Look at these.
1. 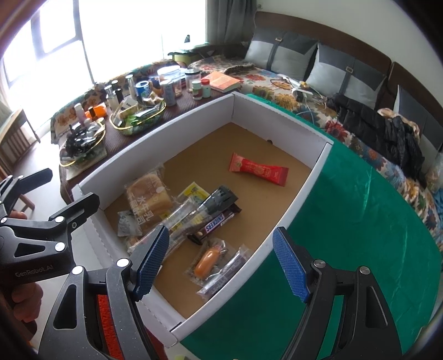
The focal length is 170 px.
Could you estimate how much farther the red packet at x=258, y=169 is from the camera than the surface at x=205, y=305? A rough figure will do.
22cm
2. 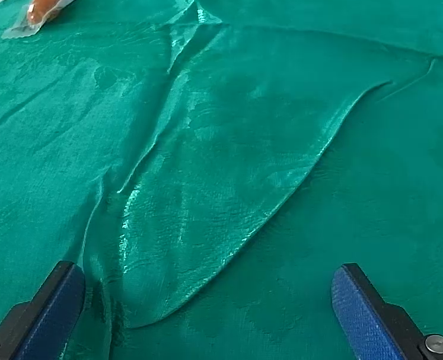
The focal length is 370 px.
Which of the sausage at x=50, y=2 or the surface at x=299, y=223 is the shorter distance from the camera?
The surface at x=299, y=223
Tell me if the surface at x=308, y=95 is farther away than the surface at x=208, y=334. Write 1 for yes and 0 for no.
1
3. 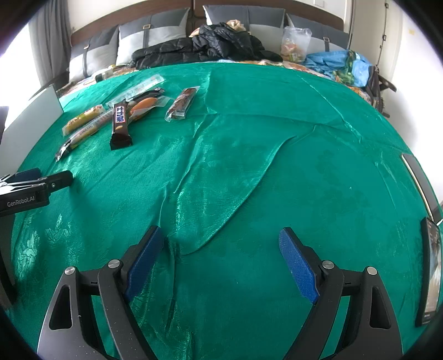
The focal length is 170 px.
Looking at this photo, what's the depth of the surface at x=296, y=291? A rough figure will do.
9cm
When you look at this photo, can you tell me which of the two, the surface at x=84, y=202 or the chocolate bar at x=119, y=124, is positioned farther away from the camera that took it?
The chocolate bar at x=119, y=124
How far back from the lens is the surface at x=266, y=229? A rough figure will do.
12cm
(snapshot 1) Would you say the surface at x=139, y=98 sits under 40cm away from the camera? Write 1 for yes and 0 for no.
0
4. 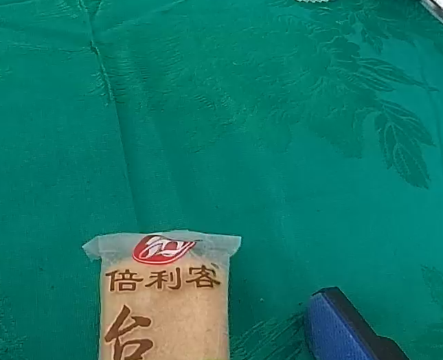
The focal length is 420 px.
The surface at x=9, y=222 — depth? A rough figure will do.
11cm
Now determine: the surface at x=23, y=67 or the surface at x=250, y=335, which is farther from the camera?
The surface at x=23, y=67
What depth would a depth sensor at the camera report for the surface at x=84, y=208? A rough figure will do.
12cm
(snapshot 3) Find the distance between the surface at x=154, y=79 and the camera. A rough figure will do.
29cm
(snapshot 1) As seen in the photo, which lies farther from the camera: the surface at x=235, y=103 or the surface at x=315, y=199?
The surface at x=235, y=103
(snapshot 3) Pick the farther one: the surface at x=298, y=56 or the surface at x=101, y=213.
The surface at x=298, y=56
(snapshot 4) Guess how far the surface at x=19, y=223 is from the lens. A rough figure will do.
11cm
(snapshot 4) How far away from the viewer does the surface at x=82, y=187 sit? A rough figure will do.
13cm
